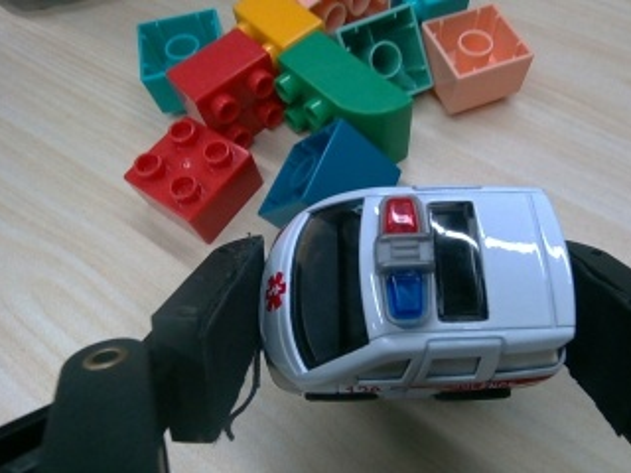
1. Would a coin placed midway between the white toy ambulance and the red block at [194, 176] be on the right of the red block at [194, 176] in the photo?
Yes
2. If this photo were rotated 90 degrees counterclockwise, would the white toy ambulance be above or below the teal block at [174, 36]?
Above
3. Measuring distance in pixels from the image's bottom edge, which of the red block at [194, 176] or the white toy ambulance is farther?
The red block
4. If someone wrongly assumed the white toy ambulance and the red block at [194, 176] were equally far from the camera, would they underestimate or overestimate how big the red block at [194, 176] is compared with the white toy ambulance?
Underestimate
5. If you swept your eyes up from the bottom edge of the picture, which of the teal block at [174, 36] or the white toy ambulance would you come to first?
The white toy ambulance
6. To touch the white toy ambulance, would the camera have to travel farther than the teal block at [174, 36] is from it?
No
